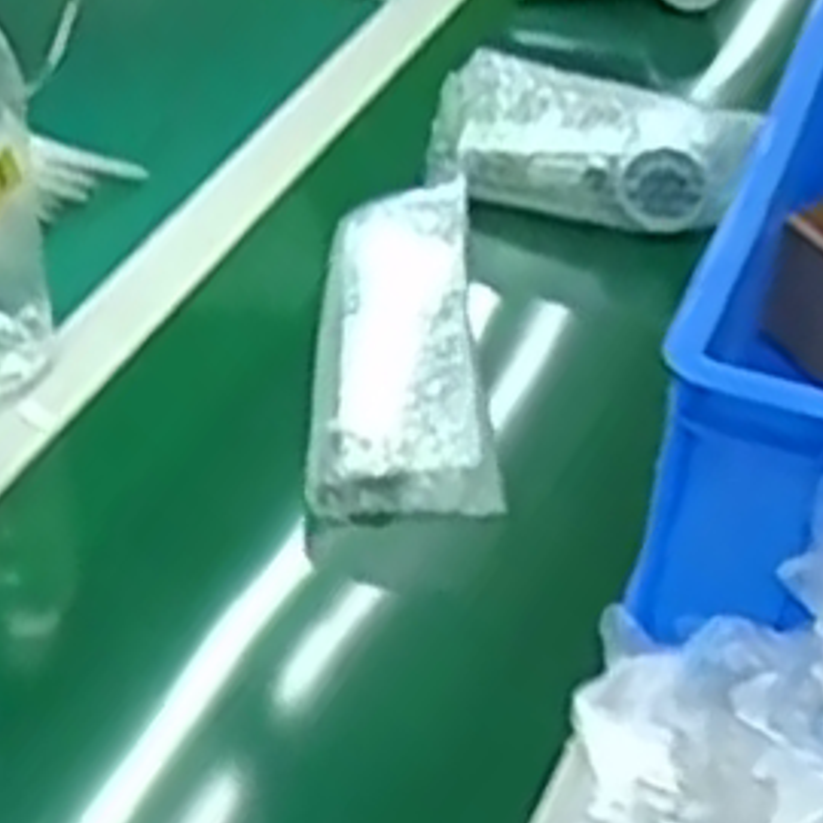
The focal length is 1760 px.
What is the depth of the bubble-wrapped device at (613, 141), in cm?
106.1
